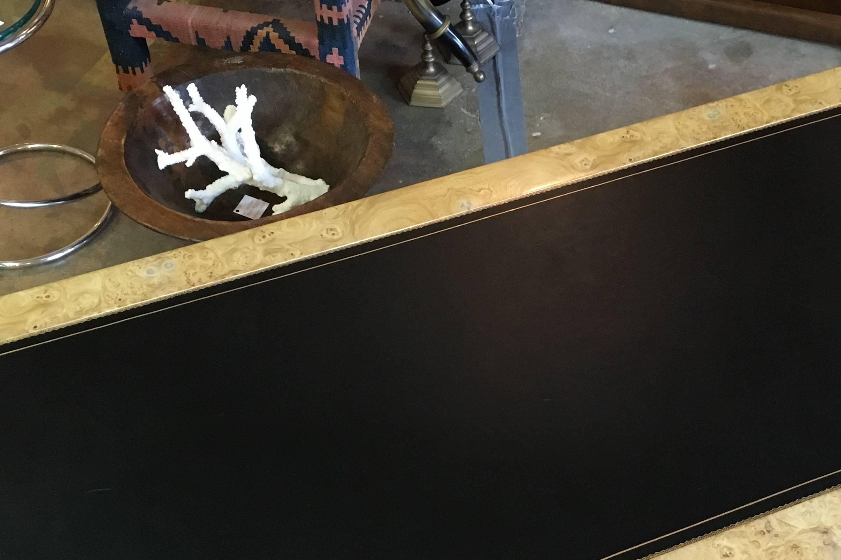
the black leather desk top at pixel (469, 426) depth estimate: 1.62 m
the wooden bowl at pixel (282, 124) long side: 0.44 m
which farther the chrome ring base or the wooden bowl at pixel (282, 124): the chrome ring base
